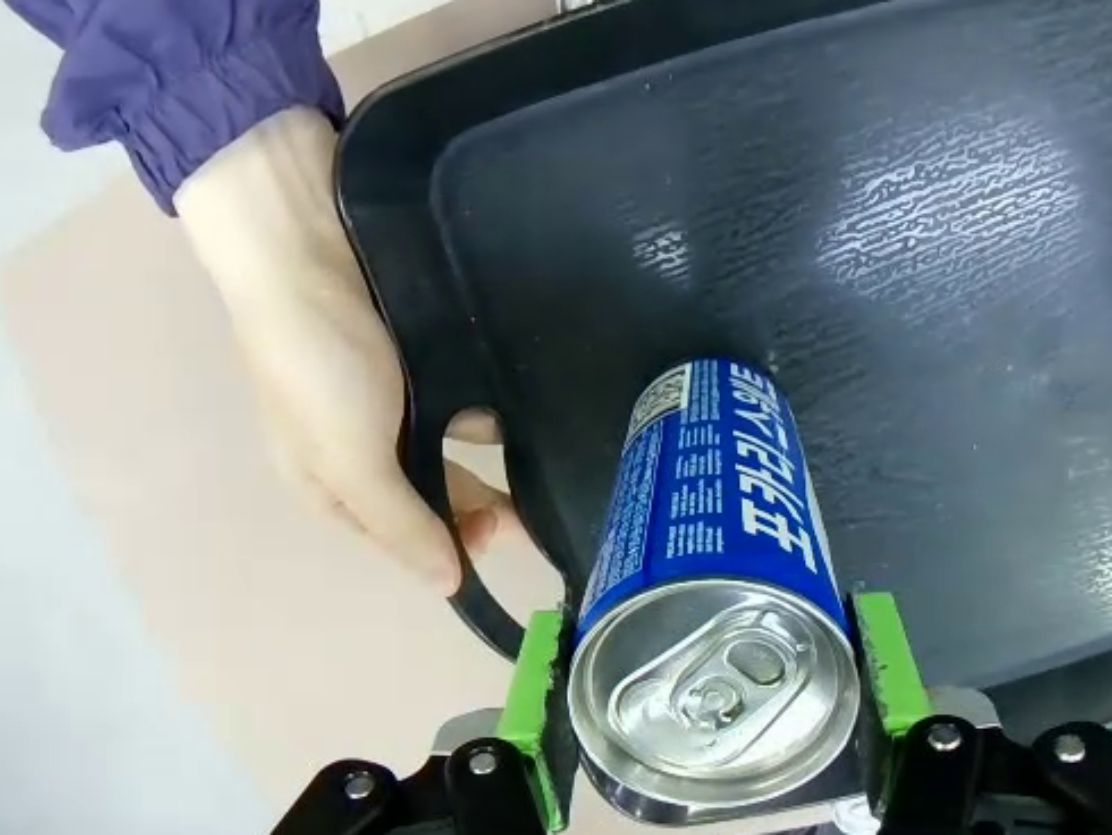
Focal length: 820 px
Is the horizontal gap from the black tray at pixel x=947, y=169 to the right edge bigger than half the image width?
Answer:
No
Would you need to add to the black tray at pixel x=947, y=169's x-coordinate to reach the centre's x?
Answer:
No
